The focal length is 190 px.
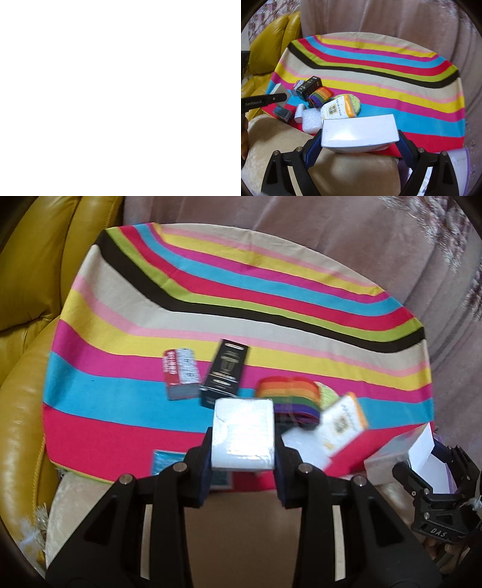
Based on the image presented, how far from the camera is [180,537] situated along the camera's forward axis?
0.133ft

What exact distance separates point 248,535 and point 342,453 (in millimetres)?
159

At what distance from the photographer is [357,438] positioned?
0.233m

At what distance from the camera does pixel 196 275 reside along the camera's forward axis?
1.275 ft

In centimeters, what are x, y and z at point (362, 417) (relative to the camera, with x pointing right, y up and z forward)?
(14.5, -3.9, 19.0)

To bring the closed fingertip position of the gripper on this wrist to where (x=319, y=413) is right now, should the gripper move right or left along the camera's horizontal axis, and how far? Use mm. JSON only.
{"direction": "right", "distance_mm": 78}

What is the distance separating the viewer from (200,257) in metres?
0.407

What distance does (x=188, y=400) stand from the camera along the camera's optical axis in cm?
21.0

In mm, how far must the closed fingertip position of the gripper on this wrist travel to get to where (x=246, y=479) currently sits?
72

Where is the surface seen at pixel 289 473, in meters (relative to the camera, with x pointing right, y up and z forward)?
(0.021, -0.040, 0.076)

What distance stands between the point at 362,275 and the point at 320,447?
0.705 m

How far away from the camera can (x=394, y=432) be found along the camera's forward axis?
0.260 meters

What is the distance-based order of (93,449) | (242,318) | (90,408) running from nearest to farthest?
(93,449) → (90,408) → (242,318)

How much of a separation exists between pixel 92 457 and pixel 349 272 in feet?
2.718

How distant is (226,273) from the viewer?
1.425 ft

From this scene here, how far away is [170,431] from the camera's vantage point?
18.3 cm

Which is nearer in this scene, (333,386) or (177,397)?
(177,397)

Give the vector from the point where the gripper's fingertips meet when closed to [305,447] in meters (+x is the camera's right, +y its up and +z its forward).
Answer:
(0.064, -0.029, 0.047)

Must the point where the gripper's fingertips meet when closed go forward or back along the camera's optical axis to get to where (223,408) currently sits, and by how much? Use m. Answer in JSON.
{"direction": "back", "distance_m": 0.027}

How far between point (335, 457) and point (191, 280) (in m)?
0.448

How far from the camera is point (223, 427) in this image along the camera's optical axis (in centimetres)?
9.8

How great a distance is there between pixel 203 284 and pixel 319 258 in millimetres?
410

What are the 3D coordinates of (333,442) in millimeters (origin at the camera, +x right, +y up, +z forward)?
(100, -63, 183)

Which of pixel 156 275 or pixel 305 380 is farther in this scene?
pixel 156 275

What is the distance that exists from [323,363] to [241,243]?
0.414 meters

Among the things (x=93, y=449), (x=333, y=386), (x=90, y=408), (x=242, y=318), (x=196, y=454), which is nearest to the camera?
(x=196, y=454)
